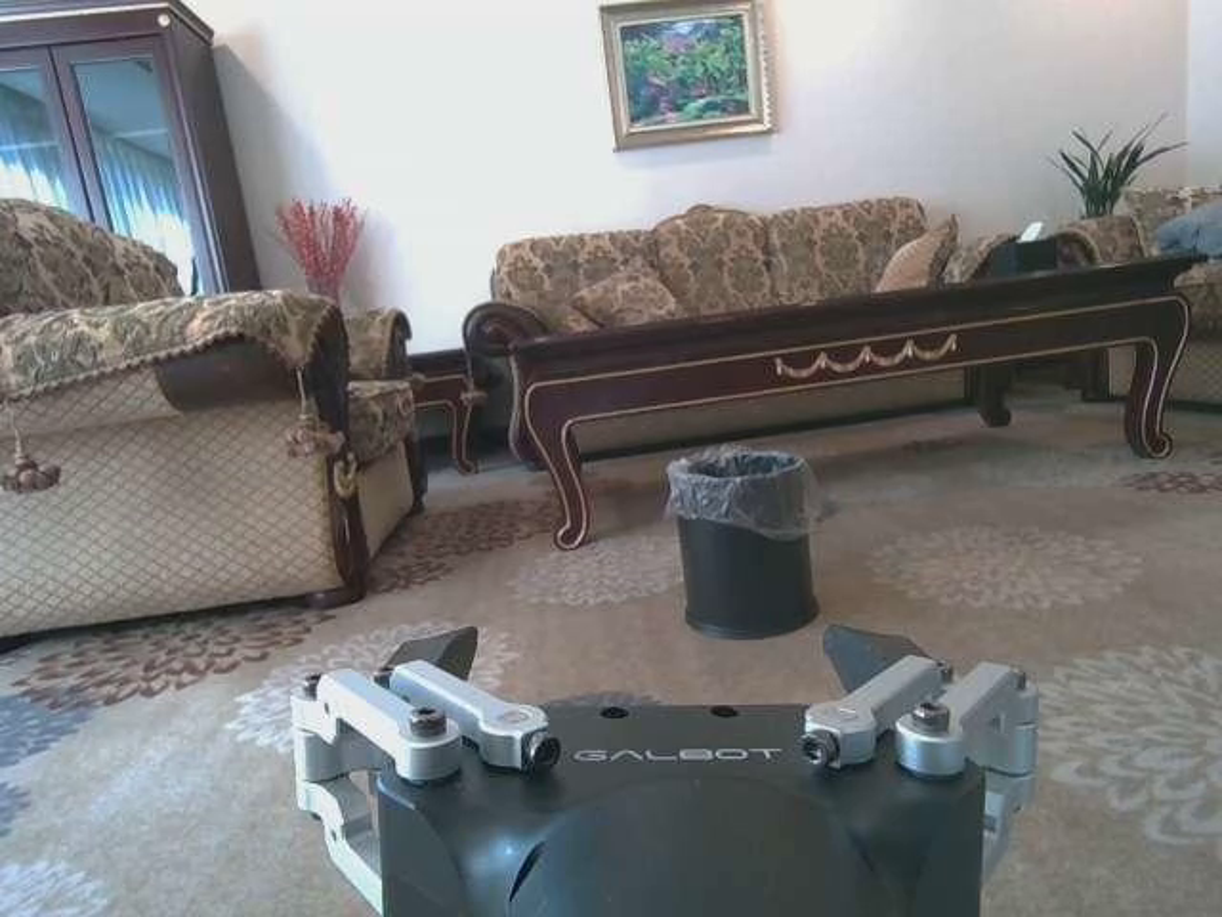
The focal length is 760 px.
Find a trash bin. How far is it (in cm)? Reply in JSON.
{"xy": [739, 505], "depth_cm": 114.3}
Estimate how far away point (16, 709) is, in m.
1.28
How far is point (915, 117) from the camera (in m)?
3.73
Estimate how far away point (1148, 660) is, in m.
0.97
